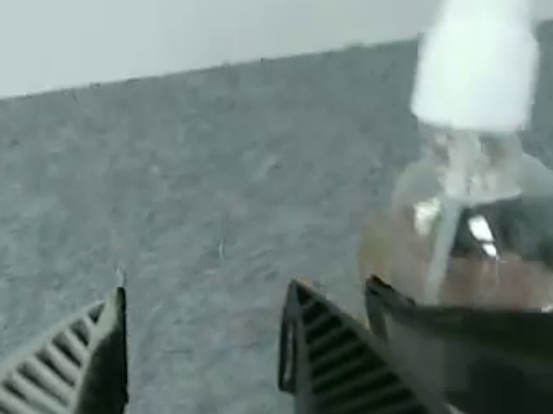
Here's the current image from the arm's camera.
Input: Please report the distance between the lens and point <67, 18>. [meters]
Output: 0.480m.
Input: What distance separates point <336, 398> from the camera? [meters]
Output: 0.099m.
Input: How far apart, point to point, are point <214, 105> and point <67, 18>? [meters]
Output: 0.118m.
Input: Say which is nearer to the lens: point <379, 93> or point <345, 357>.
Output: Point <345, 357>.
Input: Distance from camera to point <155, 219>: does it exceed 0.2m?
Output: Yes.
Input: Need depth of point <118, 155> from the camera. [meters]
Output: 0.433m.
